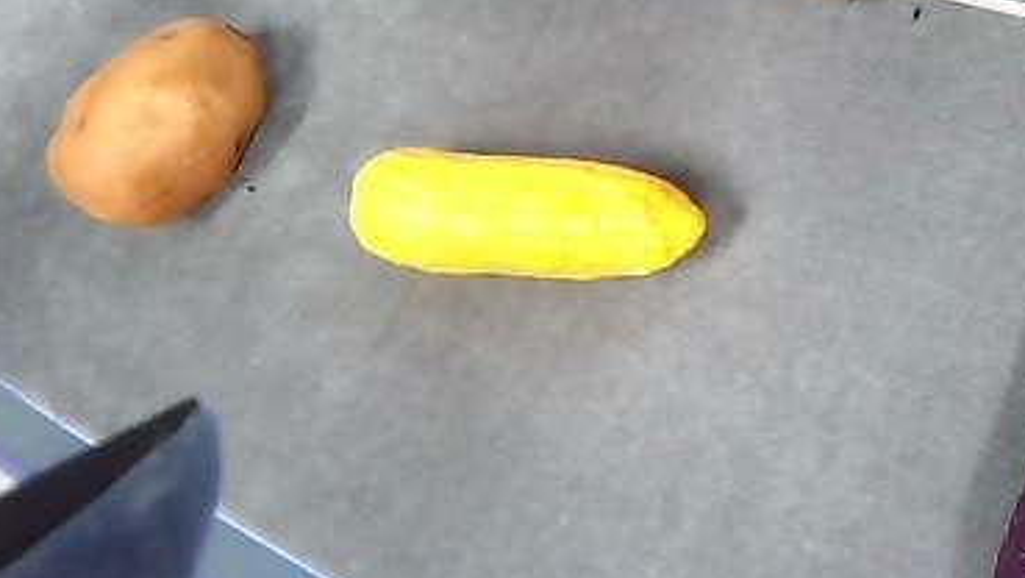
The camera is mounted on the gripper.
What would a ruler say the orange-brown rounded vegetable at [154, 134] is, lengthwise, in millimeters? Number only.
92
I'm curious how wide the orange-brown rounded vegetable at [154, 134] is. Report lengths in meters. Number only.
0.064
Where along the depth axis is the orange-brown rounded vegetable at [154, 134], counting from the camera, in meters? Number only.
0.484
